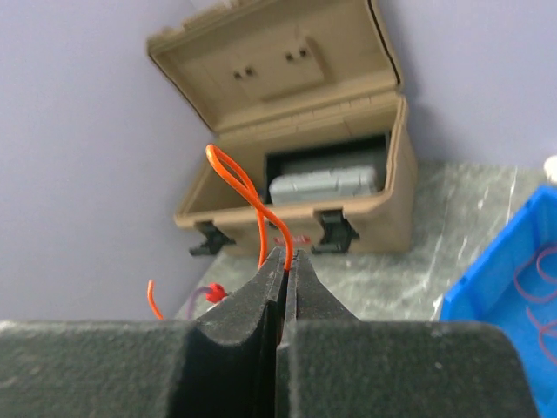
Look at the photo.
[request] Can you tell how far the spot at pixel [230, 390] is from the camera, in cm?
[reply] 5.1 cm
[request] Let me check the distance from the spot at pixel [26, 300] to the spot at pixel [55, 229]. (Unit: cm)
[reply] 12.9 cm
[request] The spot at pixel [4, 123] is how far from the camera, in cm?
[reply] 61.4 cm
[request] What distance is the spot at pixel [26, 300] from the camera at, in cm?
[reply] 67.3 cm
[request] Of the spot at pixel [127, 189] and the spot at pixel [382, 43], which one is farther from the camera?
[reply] the spot at pixel [127, 189]
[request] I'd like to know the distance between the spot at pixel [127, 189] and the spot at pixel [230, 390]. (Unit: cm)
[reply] 77.3 cm
